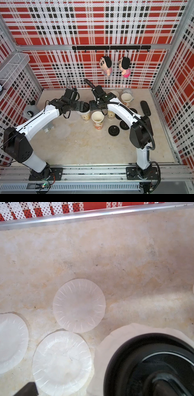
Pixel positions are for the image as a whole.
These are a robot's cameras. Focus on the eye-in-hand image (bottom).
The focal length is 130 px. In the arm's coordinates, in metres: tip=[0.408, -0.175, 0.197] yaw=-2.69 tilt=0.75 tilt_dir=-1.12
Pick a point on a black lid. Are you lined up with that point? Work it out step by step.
Black lid: pixel (131, 378)
Going straight down, the gripper lands at: (93, 385)
Offset right in the picture ~ 0.028 m
Offset up in the picture ~ 0.007 m
Picture right, in the arm's axes = (cos(yaw), sin(yaw)) = (cos(-2.69), sin(-2.69)) = (-0.900, -0.436)
Picture up, in the arm's axes = (-sin(yaw), cos(yaw)) = (0.436, -0.900)
Move = offset right * picture right + offset up * picture up = 0.028 * (-0.900, -0.436) + 0.007 * (0.436, -0.900) = (-0.022, -0.019) m
Target = tip + move = (0.408, -0.175) + (-0.022, -0.019) = (0.386, -0.194) m
Distance to move = sqrt((-0.022)**2 + (-0.019)**2) = 0.029 m
Lined up (within 0.02 m)? 0.029 >= 0.02, so no
